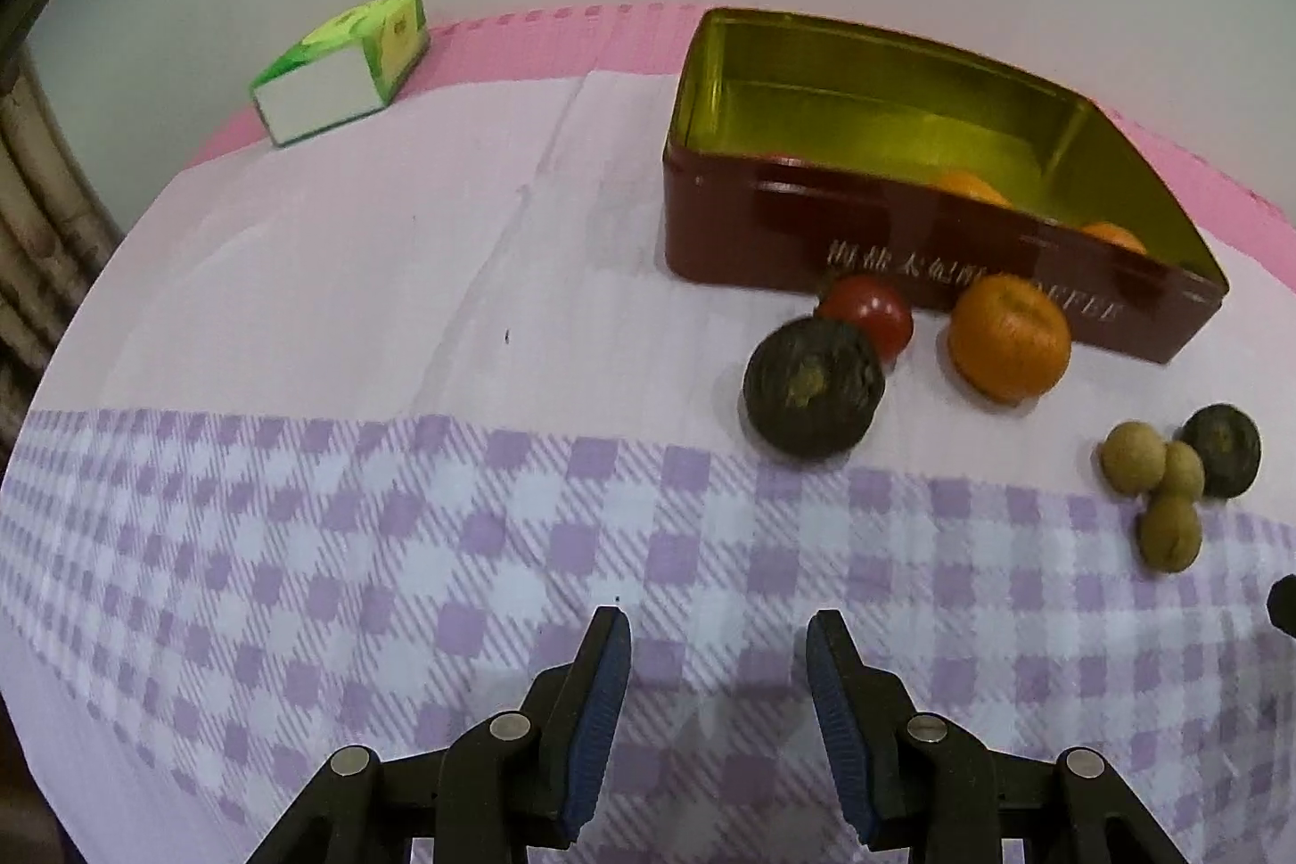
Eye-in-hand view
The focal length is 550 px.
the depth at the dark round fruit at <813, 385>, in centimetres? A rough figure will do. 14 cm
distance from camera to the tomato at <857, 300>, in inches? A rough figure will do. 6 in
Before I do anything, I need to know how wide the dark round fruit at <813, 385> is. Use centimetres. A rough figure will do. 4 cm
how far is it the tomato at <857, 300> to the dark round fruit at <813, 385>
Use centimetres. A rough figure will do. 3 cm
